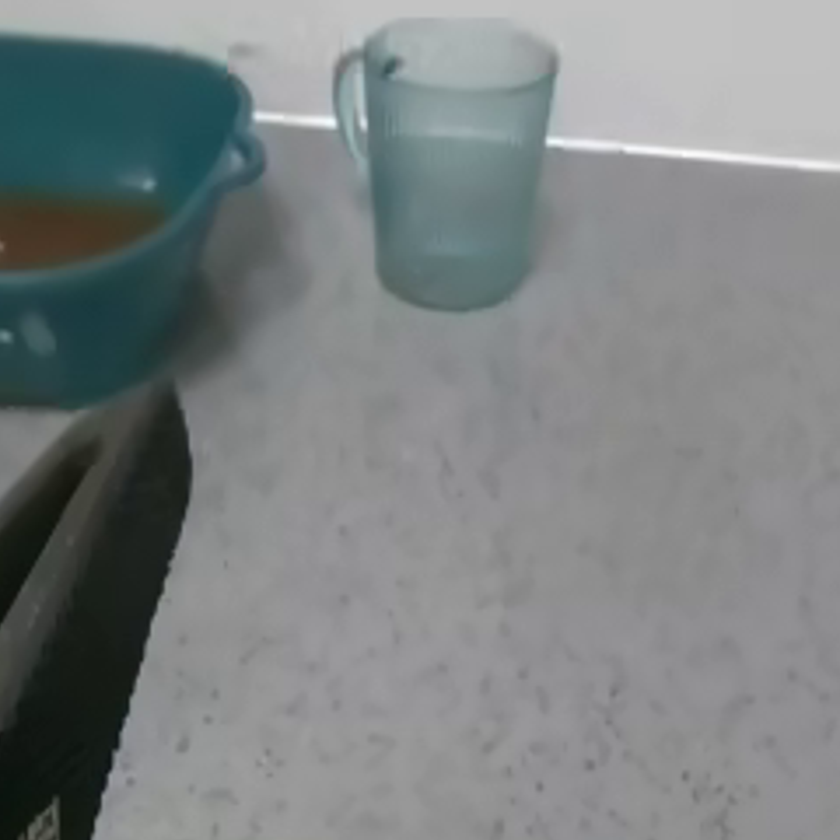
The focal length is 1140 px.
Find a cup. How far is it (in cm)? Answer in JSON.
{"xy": [442, 204], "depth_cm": 49.4}
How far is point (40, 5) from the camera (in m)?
0.639
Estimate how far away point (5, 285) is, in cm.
38.2
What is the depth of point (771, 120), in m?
0.665
